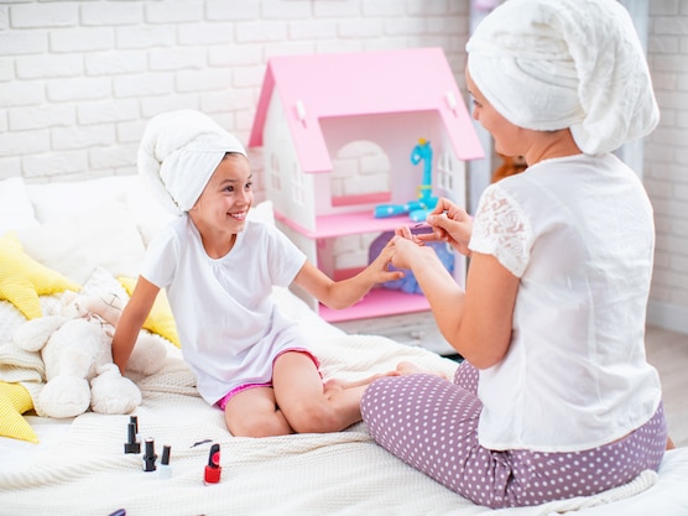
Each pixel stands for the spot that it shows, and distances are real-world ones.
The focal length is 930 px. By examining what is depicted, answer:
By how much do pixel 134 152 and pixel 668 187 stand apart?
2057mm

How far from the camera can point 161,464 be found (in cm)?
177

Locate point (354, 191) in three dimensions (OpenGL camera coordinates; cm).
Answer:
(4, 27, -372)

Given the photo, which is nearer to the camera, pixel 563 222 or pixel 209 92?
pixel 563 222

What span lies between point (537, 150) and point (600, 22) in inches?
9.3

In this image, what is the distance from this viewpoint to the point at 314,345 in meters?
2.48

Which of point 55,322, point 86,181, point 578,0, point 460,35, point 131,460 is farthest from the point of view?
point 460,35

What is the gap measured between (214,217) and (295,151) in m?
1.02

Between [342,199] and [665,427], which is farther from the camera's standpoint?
[342,199]

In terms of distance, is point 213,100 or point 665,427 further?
point 213,100

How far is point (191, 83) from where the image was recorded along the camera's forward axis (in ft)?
11.1

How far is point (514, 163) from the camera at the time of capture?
12.8 feet

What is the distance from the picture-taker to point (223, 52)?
11.2ft

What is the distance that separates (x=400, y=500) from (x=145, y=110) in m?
2.07

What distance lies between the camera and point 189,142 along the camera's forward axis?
7.05 feet

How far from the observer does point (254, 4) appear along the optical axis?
3.41 meters

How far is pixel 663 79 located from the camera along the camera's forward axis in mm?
3564

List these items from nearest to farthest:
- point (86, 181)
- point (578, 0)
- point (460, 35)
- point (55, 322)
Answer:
point (578, 0)
point (55, 322)
point (86, 181)
point (460, 35)

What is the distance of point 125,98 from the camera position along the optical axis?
3.28 m

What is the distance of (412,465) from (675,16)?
7.89 feet

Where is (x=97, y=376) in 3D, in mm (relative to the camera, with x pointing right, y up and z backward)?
(-563, -271, -2133)

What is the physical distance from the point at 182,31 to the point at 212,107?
0.94ft

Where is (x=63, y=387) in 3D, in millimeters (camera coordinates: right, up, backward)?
(-614, -285, -2050)
